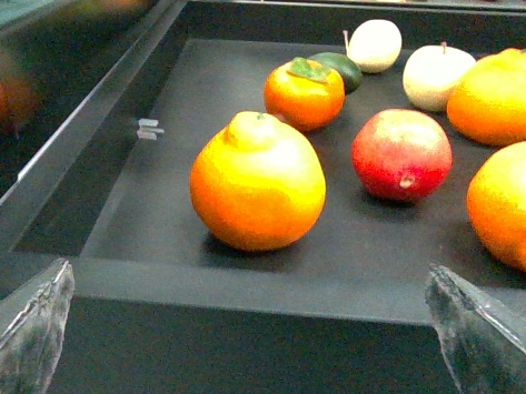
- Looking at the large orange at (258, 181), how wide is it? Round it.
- Just about 9 centimetres.
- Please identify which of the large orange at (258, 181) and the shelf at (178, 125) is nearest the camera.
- The large orange is in front.
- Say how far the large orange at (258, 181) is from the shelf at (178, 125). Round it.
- The distance is about 26 centimetres.
